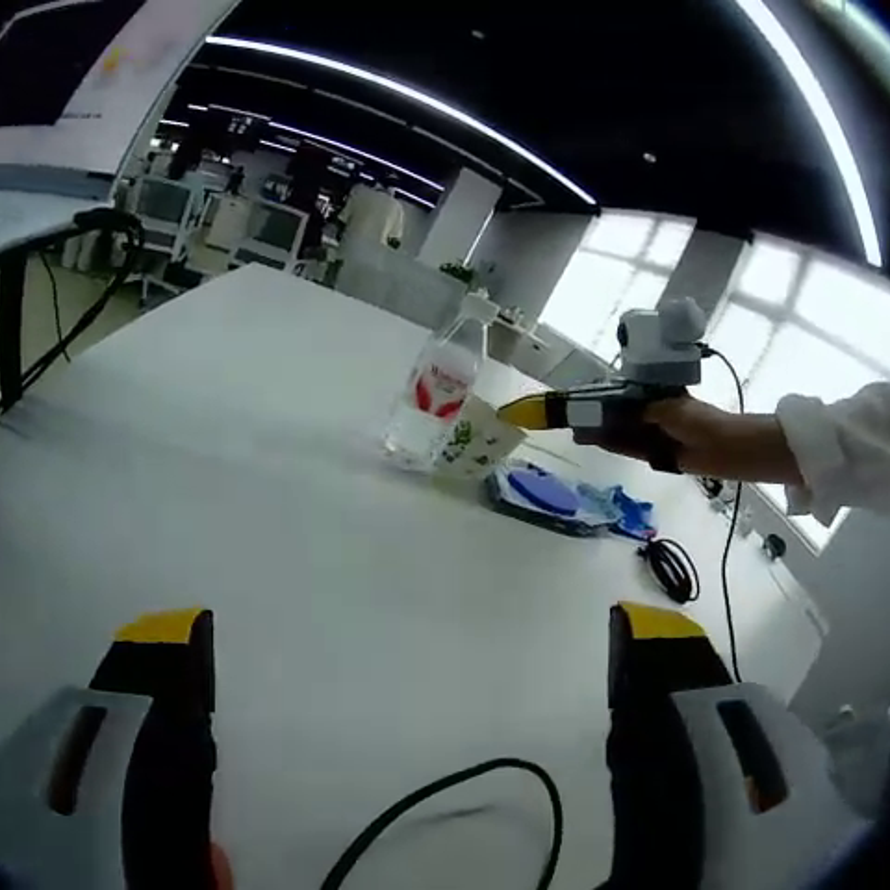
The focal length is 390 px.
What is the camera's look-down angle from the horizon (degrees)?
23 degrees
